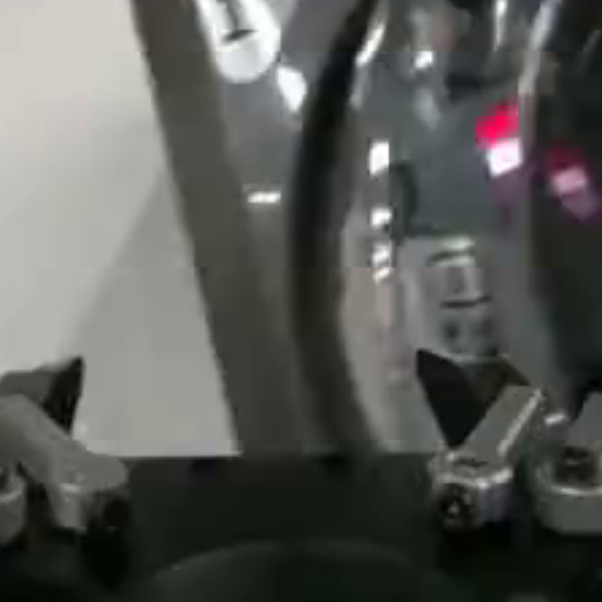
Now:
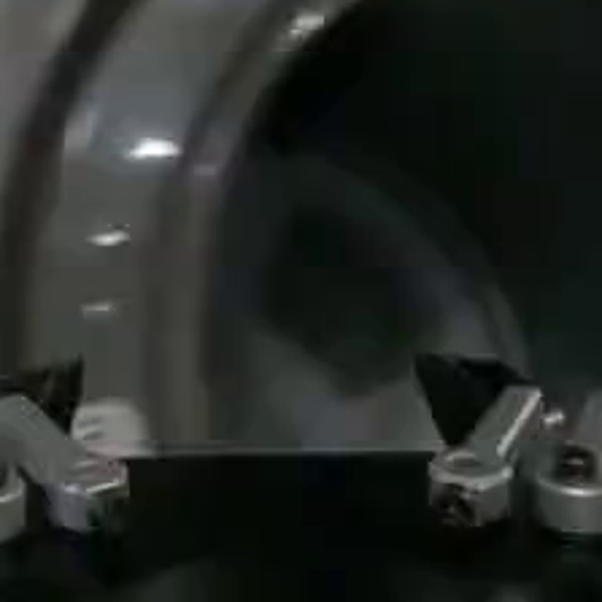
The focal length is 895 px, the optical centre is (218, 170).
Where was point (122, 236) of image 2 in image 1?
[383, 175]
